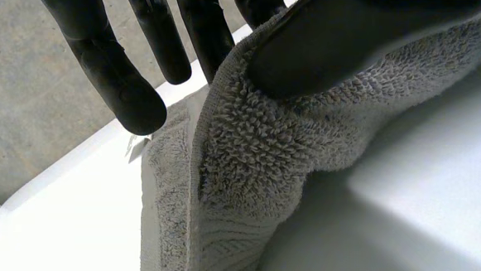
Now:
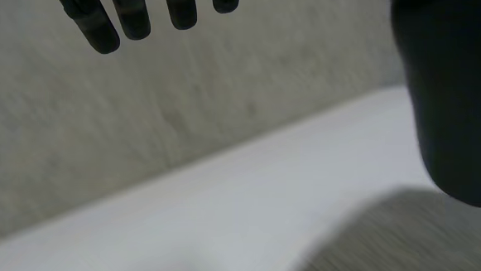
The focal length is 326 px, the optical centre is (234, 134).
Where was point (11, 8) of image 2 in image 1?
out of view
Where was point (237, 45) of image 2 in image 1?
out of view
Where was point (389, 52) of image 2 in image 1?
out of view
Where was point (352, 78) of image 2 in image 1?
out of view
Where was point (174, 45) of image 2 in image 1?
out of view
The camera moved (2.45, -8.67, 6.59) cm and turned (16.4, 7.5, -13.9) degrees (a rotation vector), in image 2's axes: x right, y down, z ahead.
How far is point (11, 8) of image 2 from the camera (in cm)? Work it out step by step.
In image 1: out of view, so can't triangulate
Depth by eye ≈ 53.3 cm
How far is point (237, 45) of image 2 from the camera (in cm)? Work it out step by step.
In image 1: out of view, so can't triangulate
Depth by eye ≈ 72.3 cm
